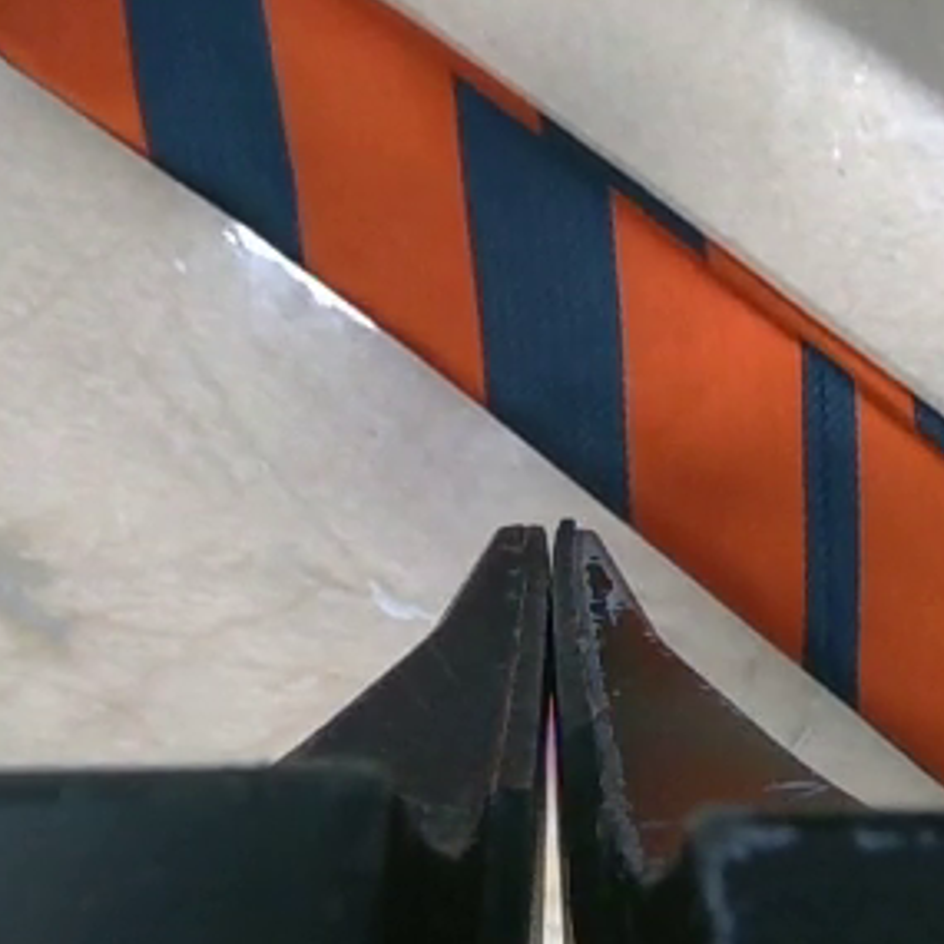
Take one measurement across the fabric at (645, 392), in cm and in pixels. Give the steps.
True size: about 3.6 cm
Edge pixels: (581, 481), (737, 267)
Apparent size = sqrt((737 - 581)^2 + (481 - 267)^2) = 265 px
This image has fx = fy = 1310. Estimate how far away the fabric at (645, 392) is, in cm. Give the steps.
Depth = focal length * true size / apparent size = 1310 * 3.6 / 265 = 17.8 cm
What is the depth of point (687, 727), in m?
0.091
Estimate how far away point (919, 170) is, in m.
0.174
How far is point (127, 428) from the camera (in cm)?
19.7
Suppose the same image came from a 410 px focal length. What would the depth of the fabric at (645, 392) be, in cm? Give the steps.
Depth = focal length * true size / apparent size = 410 * 3.6 / 265 = 5.6 cm
